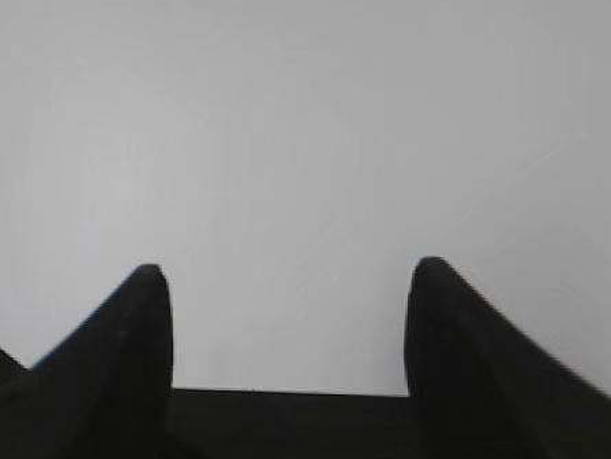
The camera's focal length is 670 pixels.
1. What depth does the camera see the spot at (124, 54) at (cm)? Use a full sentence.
The spot at (124, 54) lies at roughly 37.7 centimetres from the camera.
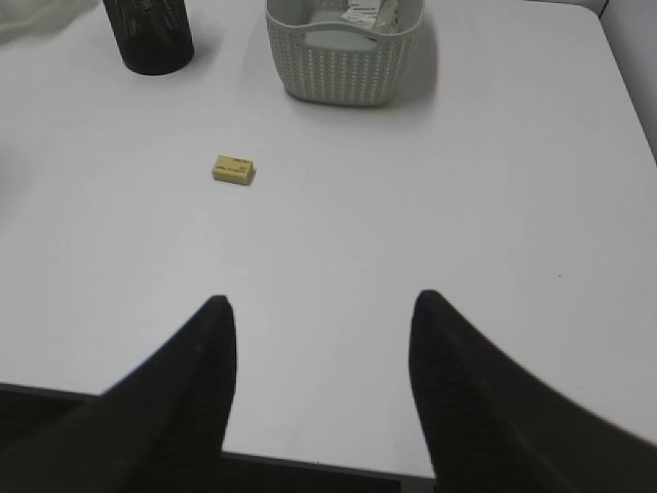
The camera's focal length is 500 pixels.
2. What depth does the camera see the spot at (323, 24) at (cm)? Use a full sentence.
The spot at (323, 24) lies at roughly 43.7 centimetres from the camera.
